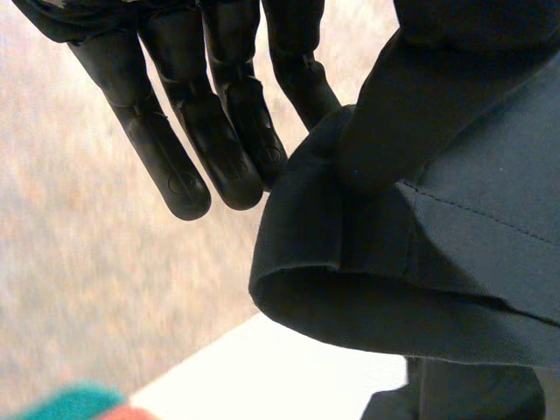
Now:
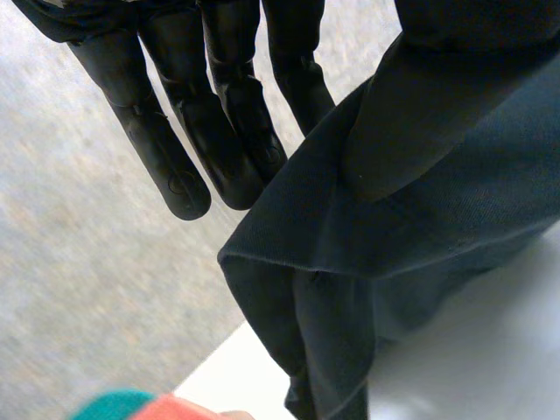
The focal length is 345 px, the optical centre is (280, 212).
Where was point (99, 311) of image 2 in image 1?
[88, 294]
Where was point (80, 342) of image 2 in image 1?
[62, 322]
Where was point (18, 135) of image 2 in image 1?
[46, 108]
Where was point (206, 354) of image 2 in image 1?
[184, 358]
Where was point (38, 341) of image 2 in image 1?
[23, 313]
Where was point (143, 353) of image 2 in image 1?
[122, 344]
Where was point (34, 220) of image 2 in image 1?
[43, 194]
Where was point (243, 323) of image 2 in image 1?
[227, 332]
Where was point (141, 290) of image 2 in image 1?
[133, 282]
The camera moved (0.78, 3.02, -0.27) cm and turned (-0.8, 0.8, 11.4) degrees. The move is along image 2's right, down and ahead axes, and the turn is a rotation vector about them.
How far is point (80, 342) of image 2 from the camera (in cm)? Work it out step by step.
In image 1: (62, 322)
Lens distortion: small
With the camera's turn undone = (62, 322) rotated by (0.8, -0.8, -11.4) degrees = (82, 359)
Disparity in y = 359 - 342 = 17 px
Pixels from centre = 359 - 212 = 147 px
Depth = (focal length · move down - pixels from centre · move ahead) / disparity = (345 · 3.02 - 147 · (-0.27)) / 17 = (1041.9 - (-39.69)) / 17 = 1081.59 / 17 = 63.6 cm
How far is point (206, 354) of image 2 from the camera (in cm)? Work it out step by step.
In image 1: (184, 358)
Lens distortion: small
With the camera's turn undone = (184, 358) rotated by (0.8, -0.8, -11.4) degrees = (210, 369)
Disparity in y = 369 - 354 = 15 px
Pixels from centre = 369 - 212 = 157 px
Depth = (focal length · move down - pixels from centre · move ahead) / disparity = (345 · 3.02 - 157 · (-0.27)) / 15 = (1041.9 - (-42.39)) / 15 = 1084.29 / 15 = 72.3 cm
